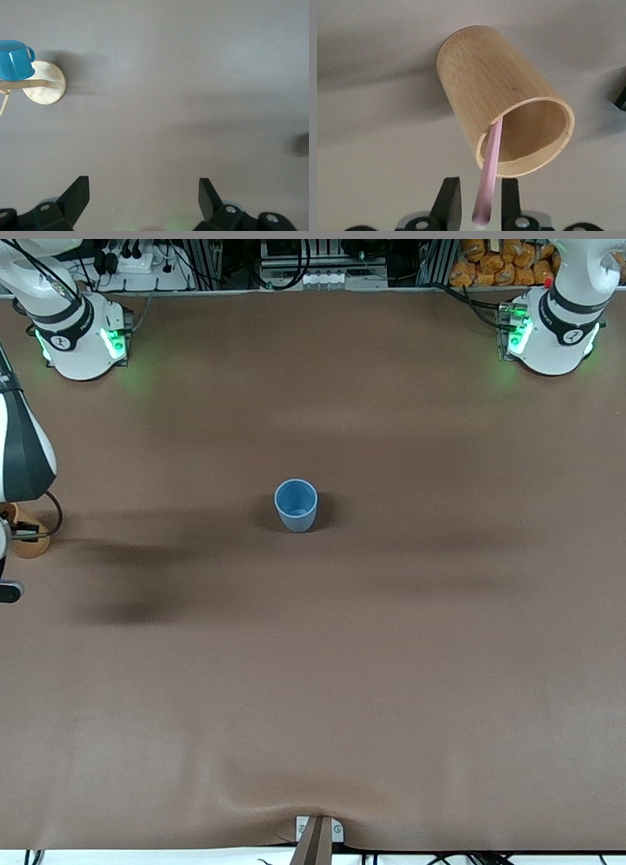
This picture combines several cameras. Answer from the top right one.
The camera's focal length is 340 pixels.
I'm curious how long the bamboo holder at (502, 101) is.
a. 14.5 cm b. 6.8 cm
a.
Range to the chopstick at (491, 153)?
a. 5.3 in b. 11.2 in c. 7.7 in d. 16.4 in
c.
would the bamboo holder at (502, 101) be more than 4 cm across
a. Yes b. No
a.
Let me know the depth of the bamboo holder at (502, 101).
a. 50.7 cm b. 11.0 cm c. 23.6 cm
c.
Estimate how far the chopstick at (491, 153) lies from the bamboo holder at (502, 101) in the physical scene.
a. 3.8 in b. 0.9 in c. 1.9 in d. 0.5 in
c.
